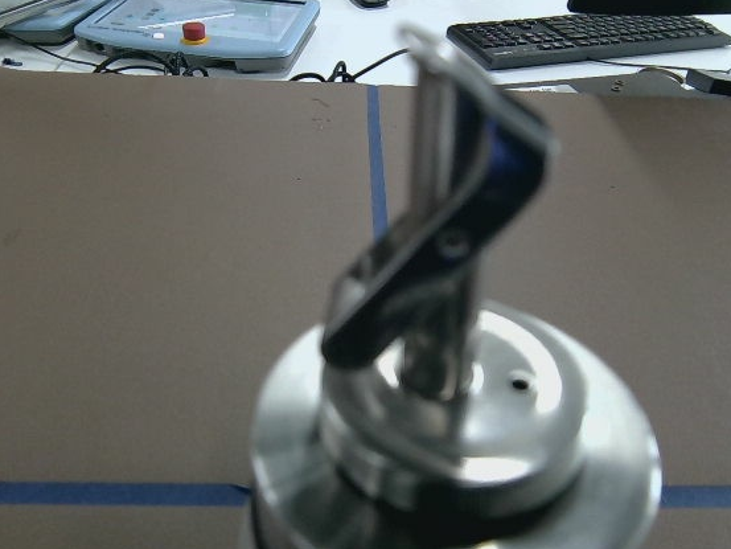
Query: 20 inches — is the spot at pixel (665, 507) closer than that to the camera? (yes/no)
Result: Yes.
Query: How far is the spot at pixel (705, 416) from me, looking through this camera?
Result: 11.9 inches.
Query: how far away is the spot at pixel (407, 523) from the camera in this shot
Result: 5.8 inches.
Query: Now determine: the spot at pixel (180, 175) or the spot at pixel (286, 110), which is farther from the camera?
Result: The spot at pixel (286, 110).
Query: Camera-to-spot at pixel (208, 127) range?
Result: 19.0 inches.
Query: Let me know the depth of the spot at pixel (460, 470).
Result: 5.7 inches.
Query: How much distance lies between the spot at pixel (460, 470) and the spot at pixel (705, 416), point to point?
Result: 8.4 inches.
